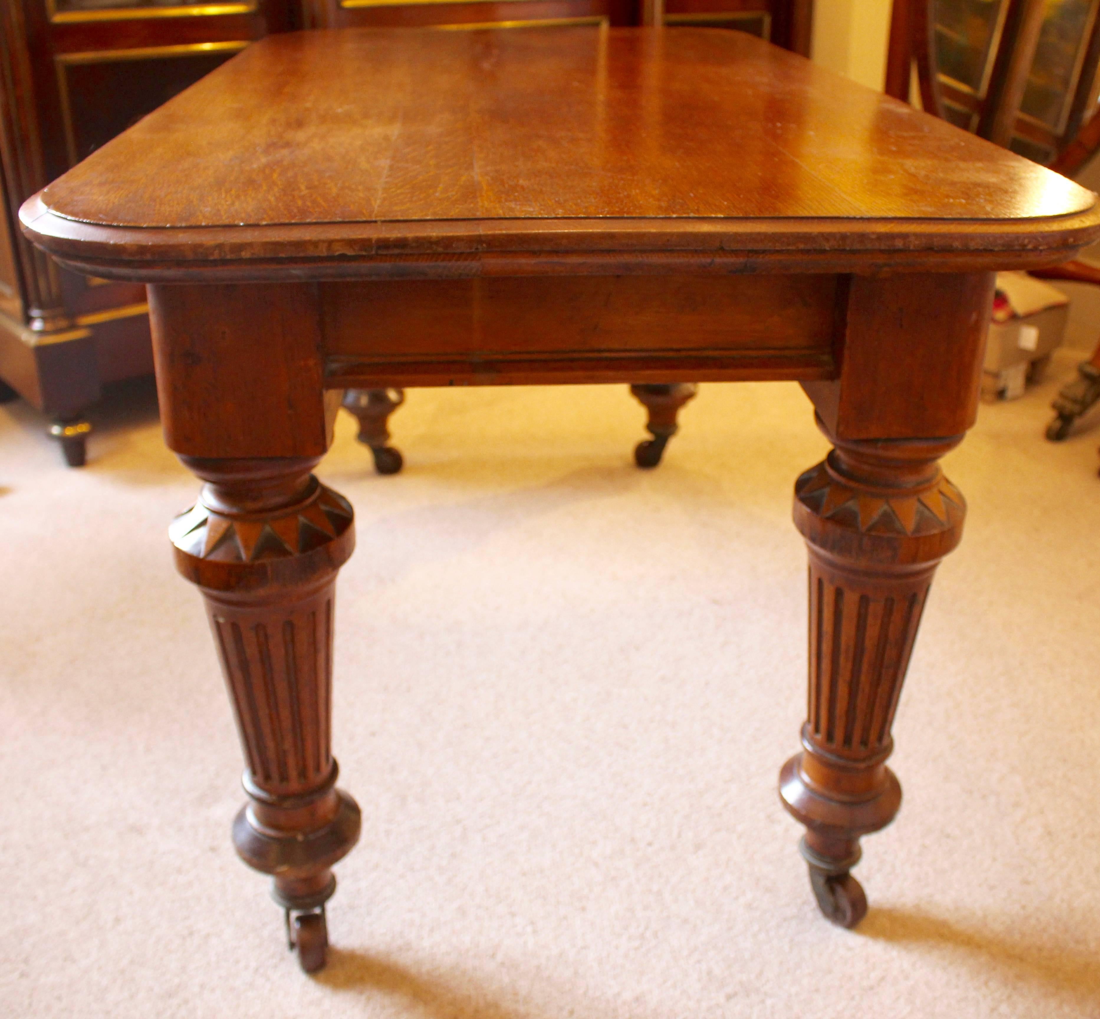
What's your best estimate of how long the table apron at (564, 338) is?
roughly 0.85 metres
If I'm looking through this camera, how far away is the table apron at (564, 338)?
roughly 1.82 metres
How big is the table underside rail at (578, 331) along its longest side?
roughly 0.54 metres
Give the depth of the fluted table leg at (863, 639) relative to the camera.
roughly 2.02 metres
